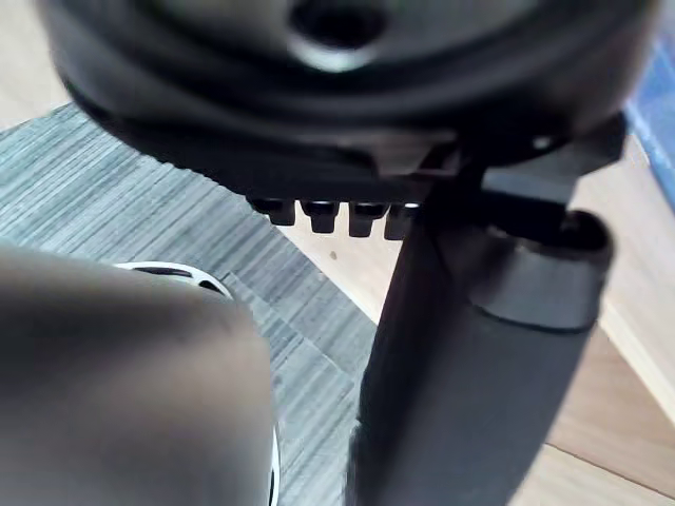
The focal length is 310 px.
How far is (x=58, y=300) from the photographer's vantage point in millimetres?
58

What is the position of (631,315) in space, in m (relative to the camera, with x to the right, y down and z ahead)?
(0.169, 0.028, 0.188)

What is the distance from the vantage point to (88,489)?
5.2 centimetres

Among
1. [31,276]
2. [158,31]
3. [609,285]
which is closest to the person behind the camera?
[158,31]

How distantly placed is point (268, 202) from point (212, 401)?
58 mm

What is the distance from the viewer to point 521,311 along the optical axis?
42 millimetres

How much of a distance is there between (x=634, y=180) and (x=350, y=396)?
21.63 inches

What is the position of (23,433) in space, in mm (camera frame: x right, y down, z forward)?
(-53, 27, 49)

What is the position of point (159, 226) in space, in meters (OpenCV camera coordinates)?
(-0.315, -0.071, 0.520)

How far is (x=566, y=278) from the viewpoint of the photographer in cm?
4.1

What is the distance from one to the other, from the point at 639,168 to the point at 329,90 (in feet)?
0.794

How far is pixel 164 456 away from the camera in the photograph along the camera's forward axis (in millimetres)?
62

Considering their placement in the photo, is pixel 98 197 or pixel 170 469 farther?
pixel 98 197

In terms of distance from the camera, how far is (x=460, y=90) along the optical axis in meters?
0.041

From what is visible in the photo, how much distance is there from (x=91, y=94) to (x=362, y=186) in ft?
0.150

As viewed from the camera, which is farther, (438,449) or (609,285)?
(609,285)

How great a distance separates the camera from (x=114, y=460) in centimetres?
5.6

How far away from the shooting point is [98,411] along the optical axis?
55 mm

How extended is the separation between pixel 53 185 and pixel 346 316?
51.7 cm

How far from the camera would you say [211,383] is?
0.076 meters

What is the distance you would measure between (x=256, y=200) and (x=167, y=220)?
515 millimetres

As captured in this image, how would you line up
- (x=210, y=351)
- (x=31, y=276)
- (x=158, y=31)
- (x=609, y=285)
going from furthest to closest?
(x=609, y=285) → (x=210, y=351) → (x=31, y=276) → (x=158, y=31)

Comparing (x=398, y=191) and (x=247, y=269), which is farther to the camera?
(x=247, y=269)
